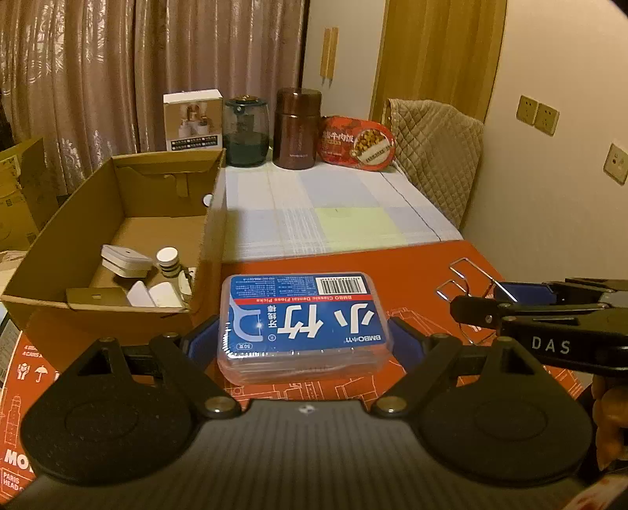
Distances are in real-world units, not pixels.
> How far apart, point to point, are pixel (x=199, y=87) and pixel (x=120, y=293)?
Roughly 138.0cm in a straight line.
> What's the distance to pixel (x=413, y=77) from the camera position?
Pixel (x=413, y=77) sits about 73.9cm away.
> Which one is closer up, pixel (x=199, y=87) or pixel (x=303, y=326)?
That's pixel (x=303, y=326).
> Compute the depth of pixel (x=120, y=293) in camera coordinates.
Roughly 33.1cm from the viewpoint.
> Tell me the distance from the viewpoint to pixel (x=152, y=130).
Somewhere near 128.8cm.
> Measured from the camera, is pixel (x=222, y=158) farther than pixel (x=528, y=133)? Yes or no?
No
